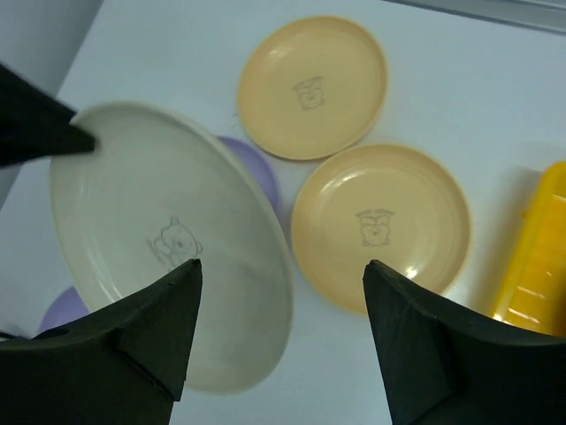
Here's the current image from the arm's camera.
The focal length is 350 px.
[request] Depth estimate for the spot at pixel [418, 216], please. Tell me briefly.
[reply] Maybe 40.0 cm.
[request] which one closer to camera, the spot at pixel [322, 230] or the spot at pixel [238, 116]? Answer in a sentence.
[reply] The spot at pixel [322, 230] is in front.
[request] Depth-wise, which is further back, the spot at pixel [508, 318] or the spot at pixel [172, 154]? Tell me briefly.
[reply] The spot at pixel [508, 318], by depth.
[request] Estimate how far the spot at pixel [172, 154] lies from the spot at pixel [322, 230] in the physical scene. Tell me briefly.
[reply] 25.4 cm or so.
[request] Depth-wise, the spot at pixel [202, 195] or the spot at pixel [309, 127]: which comes first? Answer in a sentence.
[reply] The spot at pixel [202, 195] is closer to the camera.
